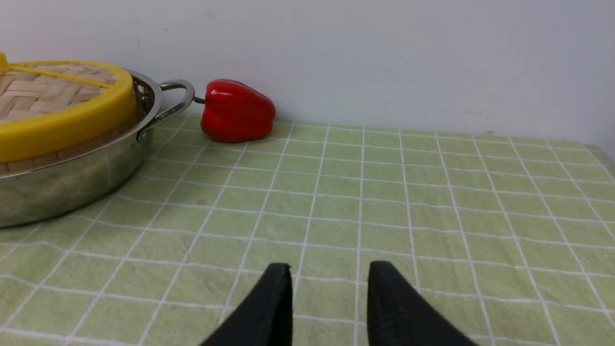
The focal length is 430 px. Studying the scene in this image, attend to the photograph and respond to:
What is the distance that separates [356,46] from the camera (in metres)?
0.515

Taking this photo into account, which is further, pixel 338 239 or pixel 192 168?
pixel 192 168

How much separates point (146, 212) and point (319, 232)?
163mm

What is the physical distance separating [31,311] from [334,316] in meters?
0.211

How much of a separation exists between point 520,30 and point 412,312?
0.487 meters

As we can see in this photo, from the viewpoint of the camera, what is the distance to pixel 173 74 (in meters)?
0.563

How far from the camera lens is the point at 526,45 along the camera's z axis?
0.492 meters

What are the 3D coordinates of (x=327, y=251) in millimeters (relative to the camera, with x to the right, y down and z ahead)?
(9, 59, 364)

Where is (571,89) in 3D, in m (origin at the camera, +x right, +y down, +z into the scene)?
(0.299, -0.108, 0.514)

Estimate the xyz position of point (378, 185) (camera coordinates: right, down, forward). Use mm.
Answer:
(64, 5, 450)

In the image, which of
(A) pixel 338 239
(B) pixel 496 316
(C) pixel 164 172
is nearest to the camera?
(B) pixel 496 316

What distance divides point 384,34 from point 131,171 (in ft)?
1.031

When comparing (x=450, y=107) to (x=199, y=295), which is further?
(x=450, y=107)

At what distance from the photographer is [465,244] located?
0.372 meters

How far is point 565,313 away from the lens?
308mm

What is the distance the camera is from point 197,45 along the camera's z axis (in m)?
0.537

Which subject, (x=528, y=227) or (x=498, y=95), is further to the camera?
(x=498, y=95)

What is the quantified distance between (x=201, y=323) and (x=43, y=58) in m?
0.467

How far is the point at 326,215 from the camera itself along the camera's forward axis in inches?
16.00

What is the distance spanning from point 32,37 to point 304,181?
15.97 inches

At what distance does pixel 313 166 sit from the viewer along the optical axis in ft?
1.586

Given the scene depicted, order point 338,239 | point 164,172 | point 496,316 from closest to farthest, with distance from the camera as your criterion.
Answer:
point 496,316 → point 338,239 → point 164,172

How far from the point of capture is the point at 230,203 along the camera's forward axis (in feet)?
1.380
